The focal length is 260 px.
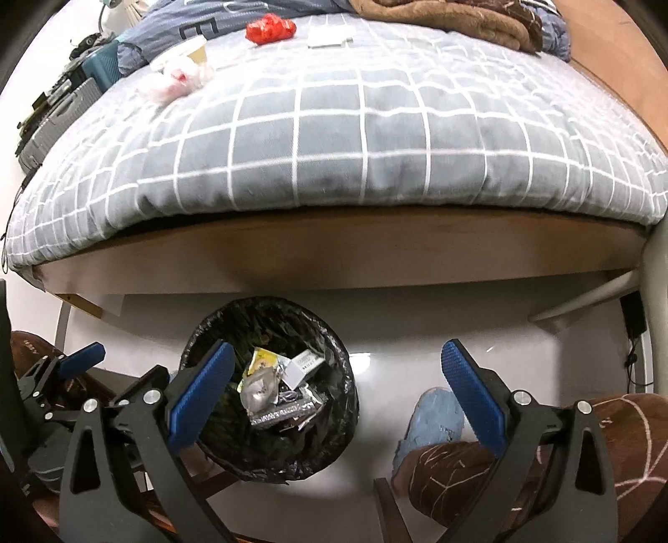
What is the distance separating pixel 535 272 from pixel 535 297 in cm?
36.0

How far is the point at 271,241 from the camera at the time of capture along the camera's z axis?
26.7cm

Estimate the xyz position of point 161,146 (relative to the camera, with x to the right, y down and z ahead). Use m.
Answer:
(-0.156, -0.111, 0.165)

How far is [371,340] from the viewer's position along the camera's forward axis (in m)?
0.595

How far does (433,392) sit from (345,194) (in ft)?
1.638

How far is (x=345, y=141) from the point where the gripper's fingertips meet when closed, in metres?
0.134

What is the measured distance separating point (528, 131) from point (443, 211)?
11.8 centimetres

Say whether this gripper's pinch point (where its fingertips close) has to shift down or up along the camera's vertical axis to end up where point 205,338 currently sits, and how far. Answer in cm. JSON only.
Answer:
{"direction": "down", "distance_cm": 6.9}

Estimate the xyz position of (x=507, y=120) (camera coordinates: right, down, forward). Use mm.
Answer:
(144, -131, 158)

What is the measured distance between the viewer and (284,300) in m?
0.376

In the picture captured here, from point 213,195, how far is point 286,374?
407 millimetres

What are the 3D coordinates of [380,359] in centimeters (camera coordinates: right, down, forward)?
(9.4, 20.1, 57.4)

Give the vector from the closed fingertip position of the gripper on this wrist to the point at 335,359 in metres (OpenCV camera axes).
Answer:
(-0.009, 0.085, 0.221)

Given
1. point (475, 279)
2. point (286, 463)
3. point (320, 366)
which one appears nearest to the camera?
point (286, 463)

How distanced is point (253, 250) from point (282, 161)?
0.140 m

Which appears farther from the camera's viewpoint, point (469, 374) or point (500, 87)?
point (500, 87)

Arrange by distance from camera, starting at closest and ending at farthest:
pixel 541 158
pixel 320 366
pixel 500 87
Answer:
pixel 541 158, pixel 500 87, pixel 320 366

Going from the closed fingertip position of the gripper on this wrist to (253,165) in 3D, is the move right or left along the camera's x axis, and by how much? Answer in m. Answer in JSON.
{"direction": "left", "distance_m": 0.063}

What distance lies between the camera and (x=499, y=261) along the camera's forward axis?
31.3 cm

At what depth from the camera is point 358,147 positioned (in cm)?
16.6

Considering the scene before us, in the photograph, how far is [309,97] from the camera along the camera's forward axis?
0.541 feet

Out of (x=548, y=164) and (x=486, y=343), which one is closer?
(x=548, y=164)

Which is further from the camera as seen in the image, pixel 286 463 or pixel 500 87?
pixel 286 463

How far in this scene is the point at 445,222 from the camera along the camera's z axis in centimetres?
23.8

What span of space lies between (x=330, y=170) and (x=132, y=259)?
31.6cm

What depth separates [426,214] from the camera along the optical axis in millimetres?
228

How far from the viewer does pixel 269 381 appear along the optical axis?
473mm
